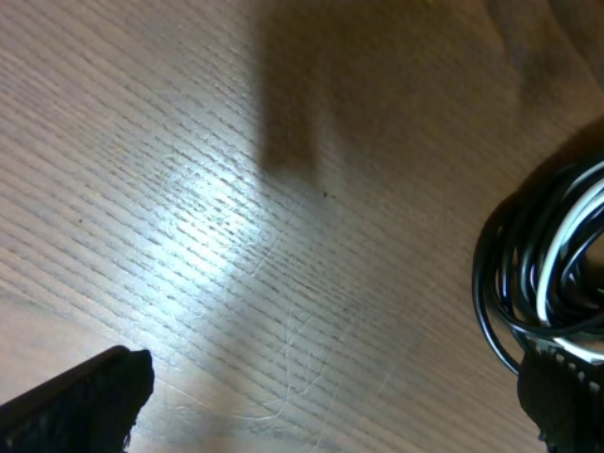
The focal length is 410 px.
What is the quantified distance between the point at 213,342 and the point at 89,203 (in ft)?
0.250

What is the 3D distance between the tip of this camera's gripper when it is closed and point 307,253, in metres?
0.074

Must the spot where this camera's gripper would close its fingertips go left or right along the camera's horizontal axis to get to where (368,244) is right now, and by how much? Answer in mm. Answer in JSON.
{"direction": "right", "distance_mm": 19}

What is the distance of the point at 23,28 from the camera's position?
141mm

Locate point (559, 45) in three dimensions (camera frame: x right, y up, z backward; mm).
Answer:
(87, 61, -129)

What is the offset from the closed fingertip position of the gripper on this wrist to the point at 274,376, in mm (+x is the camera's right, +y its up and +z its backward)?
(-20, -35, -94)

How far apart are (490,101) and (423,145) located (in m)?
0.027

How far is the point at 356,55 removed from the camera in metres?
0.136

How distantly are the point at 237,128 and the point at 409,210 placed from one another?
7.1cm

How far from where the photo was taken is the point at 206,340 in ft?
0.601

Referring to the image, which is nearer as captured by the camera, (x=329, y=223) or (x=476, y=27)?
(x=476, y=27)

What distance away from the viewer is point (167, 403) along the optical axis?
0.199m

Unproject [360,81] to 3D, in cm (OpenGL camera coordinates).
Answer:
(2.0, 5.0, -13.9)

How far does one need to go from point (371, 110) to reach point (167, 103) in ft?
0.233

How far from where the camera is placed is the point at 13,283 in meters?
0.178

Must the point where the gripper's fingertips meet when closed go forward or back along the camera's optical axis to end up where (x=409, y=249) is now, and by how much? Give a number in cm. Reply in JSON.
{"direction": "forward", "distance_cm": 6.6}

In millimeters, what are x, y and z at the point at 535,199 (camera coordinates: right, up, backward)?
(84, 10, -140)

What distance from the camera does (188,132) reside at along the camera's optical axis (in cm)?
15.0

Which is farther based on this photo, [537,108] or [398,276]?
[398,276]

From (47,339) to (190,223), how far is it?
8.9 centimetres

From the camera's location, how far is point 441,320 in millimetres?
172

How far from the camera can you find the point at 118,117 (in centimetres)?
14.9

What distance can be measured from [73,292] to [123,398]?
0.101 metres

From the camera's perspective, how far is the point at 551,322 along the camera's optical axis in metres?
0.146

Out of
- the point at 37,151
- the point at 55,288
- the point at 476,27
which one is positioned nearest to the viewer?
the point at 476,27

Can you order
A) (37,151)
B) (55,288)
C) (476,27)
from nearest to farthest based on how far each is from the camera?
(476,27), (37,151), (55,288)

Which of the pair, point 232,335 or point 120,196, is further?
point 232,335
